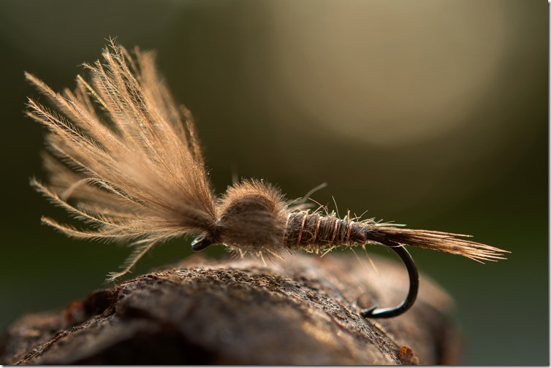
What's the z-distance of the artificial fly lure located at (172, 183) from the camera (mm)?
28 millimetres, roughly.
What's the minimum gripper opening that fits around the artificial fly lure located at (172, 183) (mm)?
About 8 millimetres.
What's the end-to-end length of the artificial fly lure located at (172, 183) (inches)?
I make the artificial fly lure located at (172, 183) about 0.9 inches.
